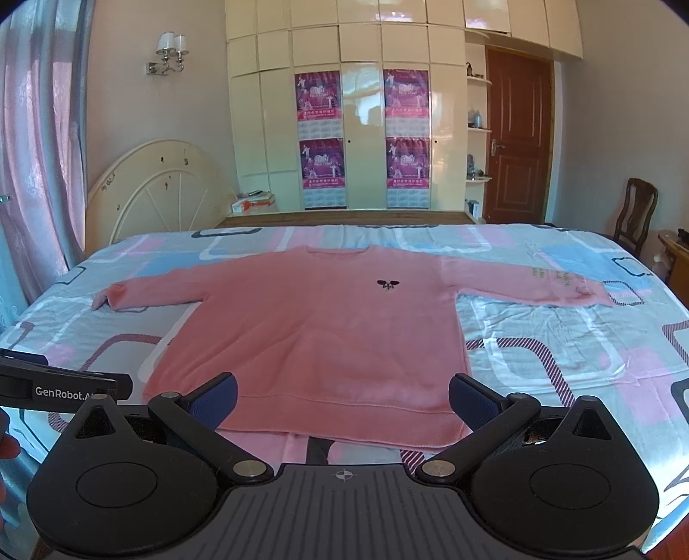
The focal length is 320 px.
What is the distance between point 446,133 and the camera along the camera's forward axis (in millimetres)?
2497

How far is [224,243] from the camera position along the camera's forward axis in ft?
3.047

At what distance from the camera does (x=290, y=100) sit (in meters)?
2.415

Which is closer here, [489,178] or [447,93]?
[447,93]

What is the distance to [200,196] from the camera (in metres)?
2.051

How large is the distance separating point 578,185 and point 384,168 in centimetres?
209.5

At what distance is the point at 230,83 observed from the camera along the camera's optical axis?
7.581 feet

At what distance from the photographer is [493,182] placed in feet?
10.056

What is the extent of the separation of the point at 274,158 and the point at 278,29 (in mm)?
1266

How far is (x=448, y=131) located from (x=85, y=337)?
2.928 meters

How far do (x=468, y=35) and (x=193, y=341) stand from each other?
3.339 meters

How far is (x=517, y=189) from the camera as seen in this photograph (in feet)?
10.110

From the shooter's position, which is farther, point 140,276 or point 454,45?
point 454,45

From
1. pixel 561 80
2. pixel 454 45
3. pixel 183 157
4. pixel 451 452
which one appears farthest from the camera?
pixel 561 80

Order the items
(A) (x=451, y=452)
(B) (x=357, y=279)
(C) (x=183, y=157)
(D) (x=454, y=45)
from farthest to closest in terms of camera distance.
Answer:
(D) (x=454, y=45), (C) (x=183, y=157), (B) (x=357, y=279), (A) (x=451, y=452)

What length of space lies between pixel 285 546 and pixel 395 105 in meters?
2.941

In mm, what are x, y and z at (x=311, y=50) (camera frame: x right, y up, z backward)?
(-269, 2119, -2166)

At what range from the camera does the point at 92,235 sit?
1.056m

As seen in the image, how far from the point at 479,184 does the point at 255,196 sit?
2.257 m

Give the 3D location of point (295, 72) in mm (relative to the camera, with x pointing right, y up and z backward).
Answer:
(-406, 1940, -2276)

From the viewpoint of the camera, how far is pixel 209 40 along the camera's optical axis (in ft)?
5.988

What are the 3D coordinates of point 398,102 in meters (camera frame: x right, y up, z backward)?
(0.490, 1.670, -2.386)

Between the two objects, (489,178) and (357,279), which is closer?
(357,279)
